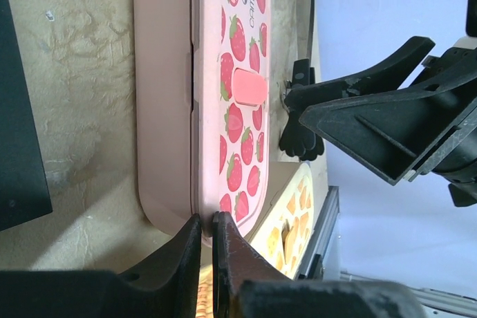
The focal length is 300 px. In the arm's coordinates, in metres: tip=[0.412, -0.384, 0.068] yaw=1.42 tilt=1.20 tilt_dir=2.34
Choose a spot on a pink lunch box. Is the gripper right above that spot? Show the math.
Pink lunch box: at (202, 43)
Spot straight below the gripper: (165, 210)
Offset right in the image ≈ -0.012 m (measured parallel to the ground, though from here the point appears right of the landing spot)
Offset up in the image ≈ 0.081 m
Image right, in the arm's axes = (cos(yaw), sin(yaw)) = (cos(1.42), sin(1.42)) = (0.150, 0.989)
Image up, in the arm's axes = (-sin(yaw), cos(yaw)) = (-0.989, 0.150)
Move = offset right * image right + offset up * image up = -0.012 * (0.150, 0.989) + 0.081 * (-0.989, 0.150) = (-0.082, 0.000) m
New position = tip + move = (0.412, -0.384) + (-0.082, 0.000) = (0.330, -0.384) m
Distance to move = sqrt((-0.082)^2 + 0.000^2) = 0.082 m
Lined up (within 0.02 m)? 0.082 >= 0.02, so no
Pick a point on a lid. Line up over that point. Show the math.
Lid: at (232, 54)
Spot straight below the gripper: (165, 210)
Offset right in the image ≈ 0.013 m
Offset up in the image ≈ 0.085 m
Image right, in the arm's axes = (cos(yaw), sin(yaw)) = (cos(1.42), sin(1.42)) = (0.150, 0.989)
Image up, in the arm's axes = (-sin(yaw), cos(yaw)) = (-0.989, 0.150)
Move = offset right * image right + offset up * image up = 0.013 * (0.150, 0.989) + 0.085 * (-0.989, 0.150) = (-0.082, 0.026) m
New position = tip + move = (0.412, -0.384) + (-0.082, 0.026) = (0.330, -0.358) m
Distance to move = sqrt((-0.082)^2 + 0.026^2) = 0.086 m
Lined up before the move (within 0.02 m)? 0.086 >= 0.02, so no
